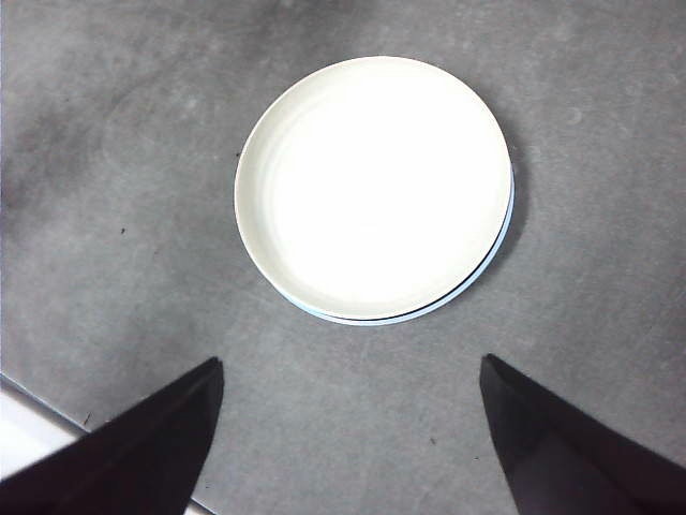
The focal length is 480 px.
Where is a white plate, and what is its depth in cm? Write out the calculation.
Pixel: (373, 188)
Edges: (238, 226), (509, 155)
Size in pixels = sqrt((509 - 238)^2 + (226 - 155)^2) = 280 px
True size ≈ 20.7 cm
Depth = focal length * true size / size in pixels = 480 * 20.7 / 280 = 35.5 cm
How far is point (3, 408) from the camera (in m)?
0.401
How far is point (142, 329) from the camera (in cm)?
39.6
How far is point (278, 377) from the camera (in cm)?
35.8
